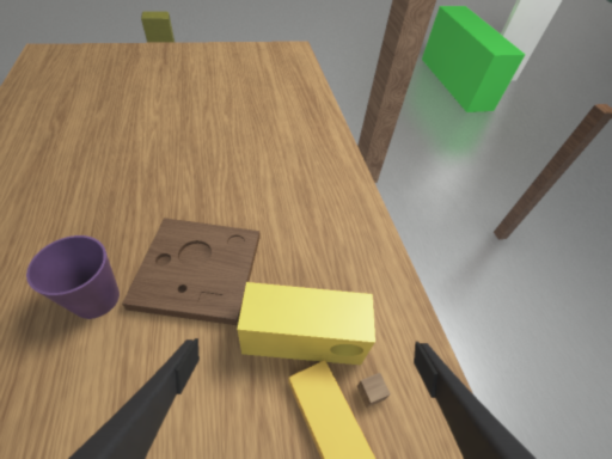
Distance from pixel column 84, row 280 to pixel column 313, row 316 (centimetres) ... 35 centimetres
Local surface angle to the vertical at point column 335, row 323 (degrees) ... 90 degrees
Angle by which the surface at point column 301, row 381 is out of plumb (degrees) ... 90 degrees
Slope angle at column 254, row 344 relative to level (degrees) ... 90 degrees
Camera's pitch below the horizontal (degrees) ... 51 degrees
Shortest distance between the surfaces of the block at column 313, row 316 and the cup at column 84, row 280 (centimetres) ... 18 centimetres
